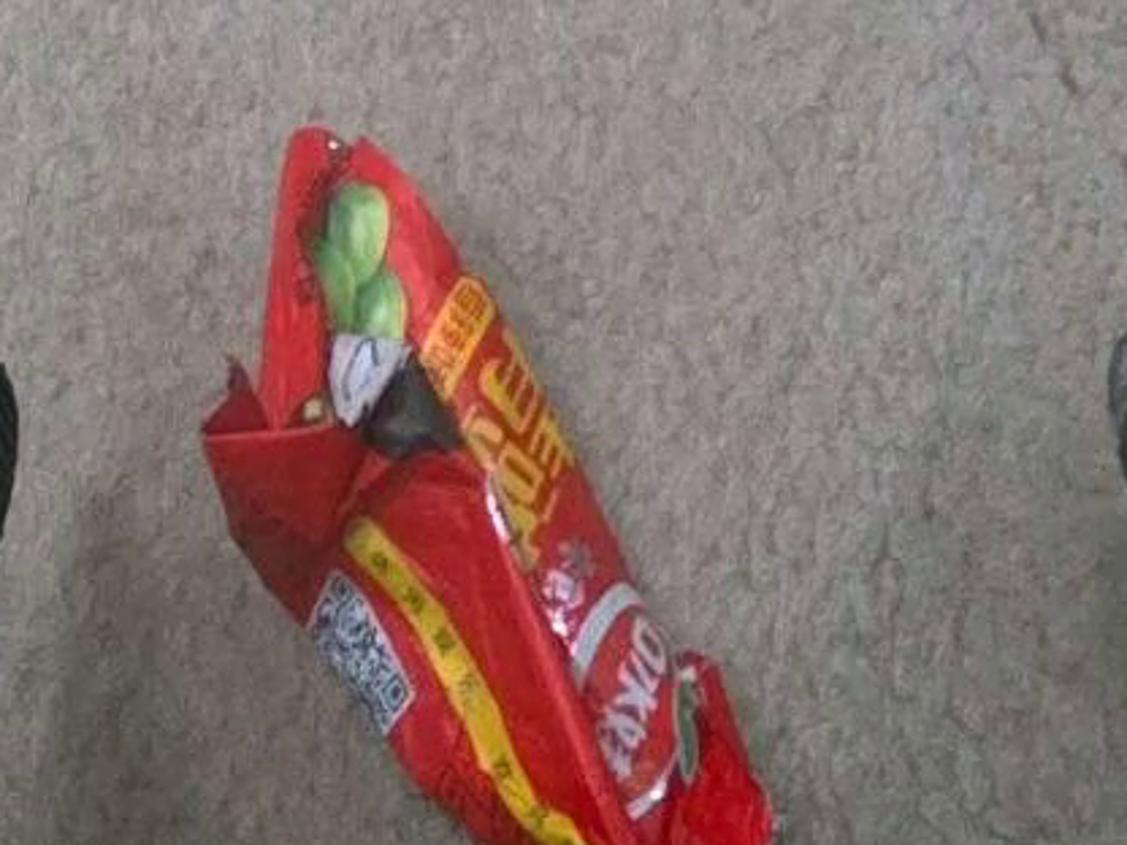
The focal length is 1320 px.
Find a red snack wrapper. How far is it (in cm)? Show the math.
Position in the image: (486, 583)
Endpoints: (338, 674), (602, 513)
Apparent size = √((602 - 338)² + (674 - 513)²) = 309 px
Actual size ≈ 3.0 cm
Distance from the camera = focal length · actual size / apparent size = 1320 · 3.0 / 309 = 12.8 cm
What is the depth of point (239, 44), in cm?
17.1
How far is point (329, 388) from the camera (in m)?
0.133
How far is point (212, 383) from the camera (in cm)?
15.5
